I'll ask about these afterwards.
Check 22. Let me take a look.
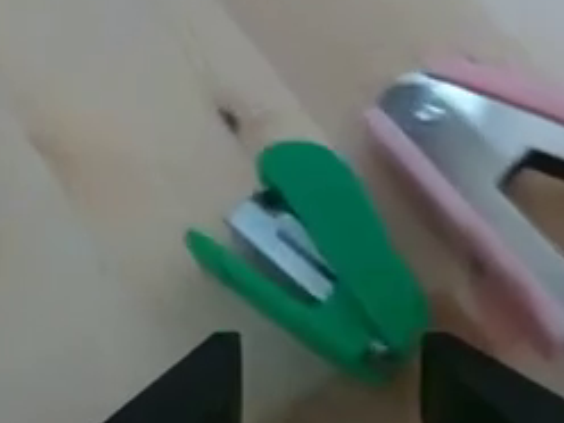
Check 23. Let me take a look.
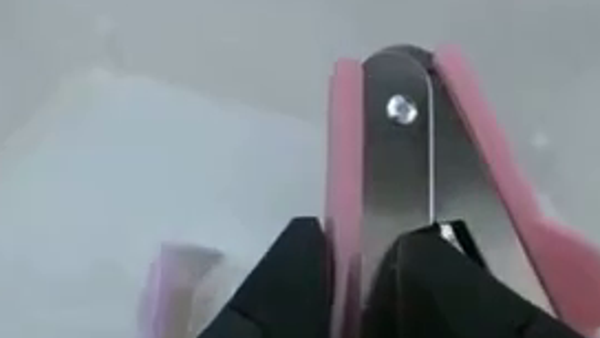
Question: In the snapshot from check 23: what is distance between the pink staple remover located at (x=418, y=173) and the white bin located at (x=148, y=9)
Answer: That's roughly 5.8 inches.

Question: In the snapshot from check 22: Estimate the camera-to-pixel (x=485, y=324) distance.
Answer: It's roughly 5.0 inches from the lens.

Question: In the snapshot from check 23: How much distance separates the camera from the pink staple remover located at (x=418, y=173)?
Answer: That's 4.1 inches.

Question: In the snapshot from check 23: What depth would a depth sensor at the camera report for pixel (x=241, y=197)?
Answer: 8.6 inches.

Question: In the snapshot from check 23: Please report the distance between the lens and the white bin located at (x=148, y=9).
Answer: 8.9 inches from the camera.

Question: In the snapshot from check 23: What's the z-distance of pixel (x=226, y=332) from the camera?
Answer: The camera is 2.8 inches from pixel (x=226, y=332).

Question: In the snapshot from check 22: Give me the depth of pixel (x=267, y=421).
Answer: It's roughly 4.7 inches from the lens.

